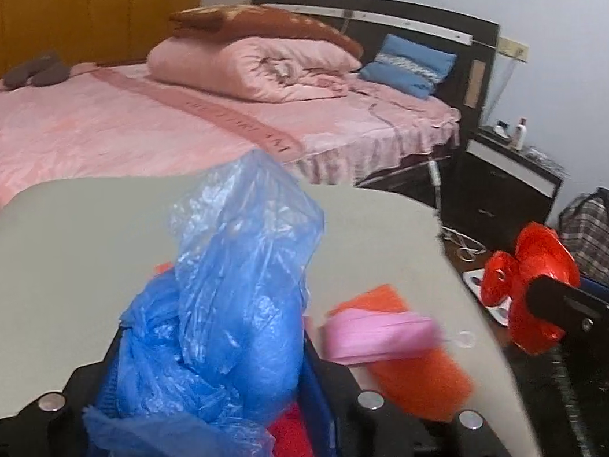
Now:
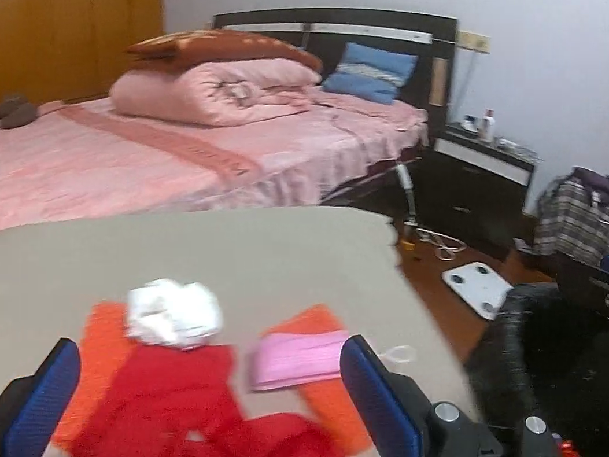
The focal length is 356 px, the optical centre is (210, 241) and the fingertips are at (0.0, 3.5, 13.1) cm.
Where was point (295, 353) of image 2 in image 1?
[371, 330]
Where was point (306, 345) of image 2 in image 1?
[381, 323]
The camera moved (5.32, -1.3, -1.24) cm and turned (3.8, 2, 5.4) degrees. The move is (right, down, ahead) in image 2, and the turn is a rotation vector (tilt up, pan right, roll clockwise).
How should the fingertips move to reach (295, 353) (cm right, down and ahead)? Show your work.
In image 1: (371, 330)
Lens distortion: too large to triangulate
Depth by eye: about 24.6 cm
Right of the camera: about 6.3 cm
Down from the camera: about 8.2 cm
Offset = (right, down, depth) - fingertips = (6.3, 8.2, 24.6) - (0.0, 3.5, 13.1) = (6.3, 4.7, 11.5) cm
Would closing now pinch that exact spot? no
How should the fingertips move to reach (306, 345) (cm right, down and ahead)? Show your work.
In image 1: (381, 323)
Lens distortion: too large to triangulate
Depth by eye: about 24.9 cm
Right of the camera: about 7.2 cm
Down from the camera: about 7.7 cm
Offset = (right, down, depth) - fingertips = (7.2, 7.7, 24.9) - (0.0, 3.5, 13.1) = (7.2, 4.2, 11.8) cm
Would closing now pinch that exact spot? no
